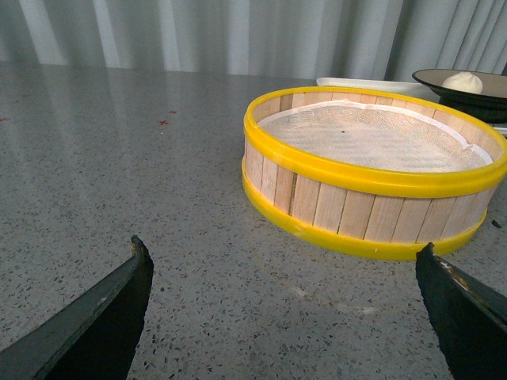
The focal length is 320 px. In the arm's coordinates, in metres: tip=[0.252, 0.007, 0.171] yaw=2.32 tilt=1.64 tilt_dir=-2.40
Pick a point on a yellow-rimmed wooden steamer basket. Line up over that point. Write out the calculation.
Yellow-rimmed wooden steamer basket: pixel (356, 210)
Where the gripper would land: below the image
Gap right in the image ≈ 0.059 m
Gap up in the image ≈ 0.096 m
Image right, in the arm's axes = (cos(yaw), sin(yaw)) = (cos(2.32), sin(2.32)) = (-0.681, 0.732)
Image up, in the arm's axes = (-sin(yaw), cos(yaw)) = (-0.732, -0.681)
Move = gap right · image right + gap up · image up = 0.059 · (-0.681, 0.732) + 0.096 · (-0.732, -0.681) = (-0.110, -0.022) m
Target = tip + move = (0.252, 0.007) + (-0.110, -0.022) = (0.142, -0.015) m
Length of the move = √((-0.110)² + (-0.022)²) = 0.112 m
Lined up before the move (within 0.02 m)? 0.112 ≥ 0.02, so no
